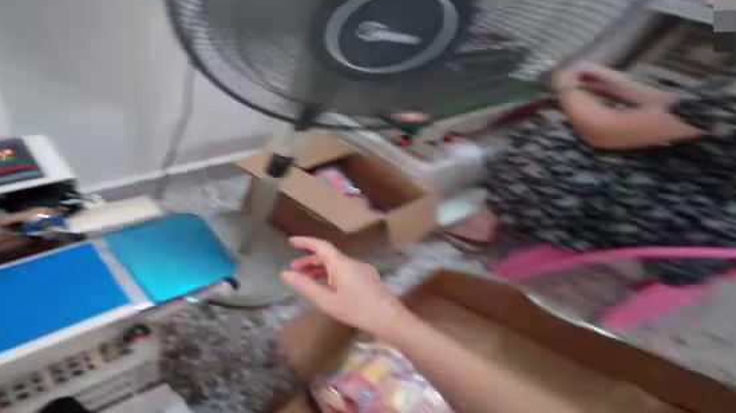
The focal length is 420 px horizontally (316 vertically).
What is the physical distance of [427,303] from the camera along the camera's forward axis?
0.77 meters

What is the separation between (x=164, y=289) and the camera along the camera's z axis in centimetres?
47.0

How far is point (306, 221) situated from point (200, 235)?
0.34 m

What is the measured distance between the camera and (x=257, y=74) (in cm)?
52.8

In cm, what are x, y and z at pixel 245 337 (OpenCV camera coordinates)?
(-26.3, 39.2, 90.8)

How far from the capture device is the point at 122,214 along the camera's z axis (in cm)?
51.2

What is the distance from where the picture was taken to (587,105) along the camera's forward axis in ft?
3.86

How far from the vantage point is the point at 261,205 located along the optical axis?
889mm

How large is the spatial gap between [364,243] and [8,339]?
712mm

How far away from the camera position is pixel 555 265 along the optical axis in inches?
50.82

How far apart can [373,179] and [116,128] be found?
0.65 meters

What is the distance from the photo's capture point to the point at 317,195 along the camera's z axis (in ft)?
2.95

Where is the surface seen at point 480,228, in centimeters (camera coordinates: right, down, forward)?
(28.6, 8.2, 132.0)

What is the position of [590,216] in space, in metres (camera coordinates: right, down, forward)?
(0.465, 0.030, 1.160)

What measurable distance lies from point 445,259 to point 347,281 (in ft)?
3.25

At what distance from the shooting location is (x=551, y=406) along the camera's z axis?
338mm
